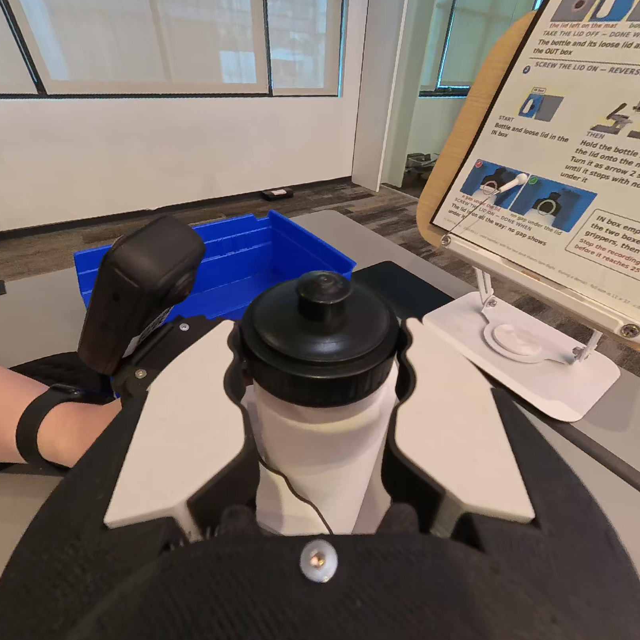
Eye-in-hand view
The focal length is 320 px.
Input: is the spot at pixel (17, 224) further away than 100 cm from cam
Output: Yes
Input: How far back from the lens is the spot at pixel (531, 61) in centimetres? No need to be exact. Number only.
Output: 33
Input: Does the spot at pixel (193, 278) or the spot at pixel (278, 5) sit farther from the camera?
Output: spot at pixel (278, 5)
Input: Check whether the distance from the camera to the spot at pixel (472, 163) exceeds 70 cm.
Output: No
Input: Give the depth of the spot at pixel (564, 474) relative to the camera. Measure in centimetres. No need to be exact. Number only.
Output: 6
Input: what depth is the spot at pixel (490, 243) at
Measure in centimetres. No need to be exact. Number only.
Output: 35
Input: Roughly how far is the spot at pixel (193, 278) from the spot at pixel (531, 61) in the actual scene in centimetres? No need to be exact. Number only.
Output: 40
